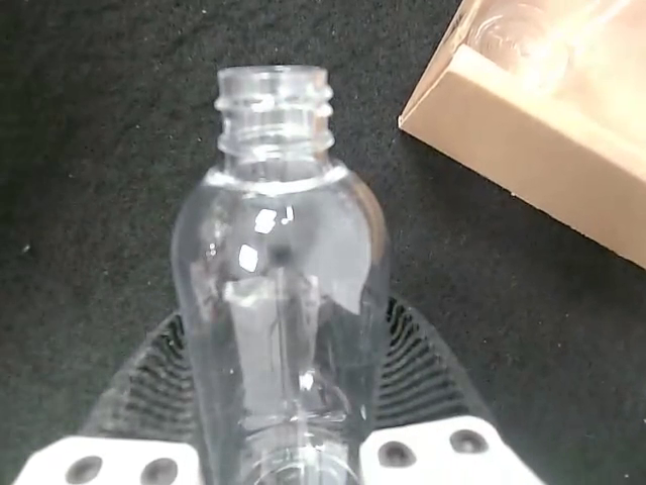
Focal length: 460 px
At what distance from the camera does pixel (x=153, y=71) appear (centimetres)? 16.8cm
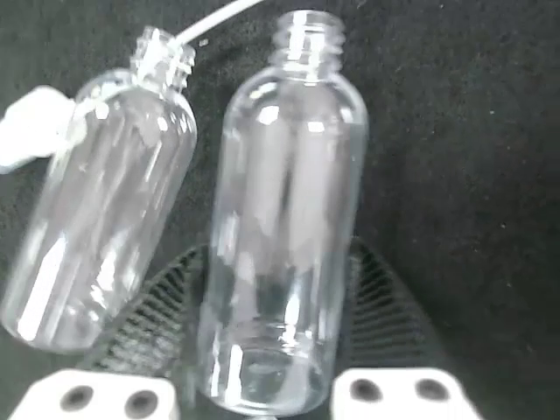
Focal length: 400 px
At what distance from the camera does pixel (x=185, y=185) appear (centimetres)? 15.6cm
